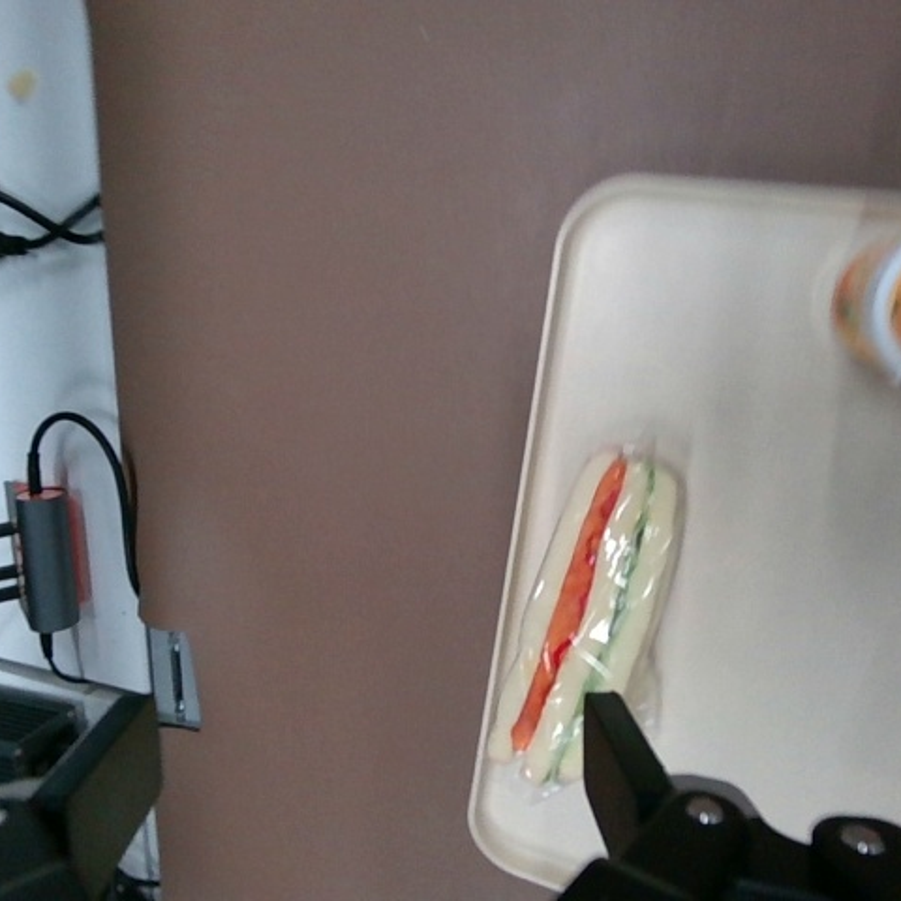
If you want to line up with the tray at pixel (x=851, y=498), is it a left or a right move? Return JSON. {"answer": "right"}
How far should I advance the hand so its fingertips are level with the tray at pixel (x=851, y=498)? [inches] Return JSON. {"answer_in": 6.6}
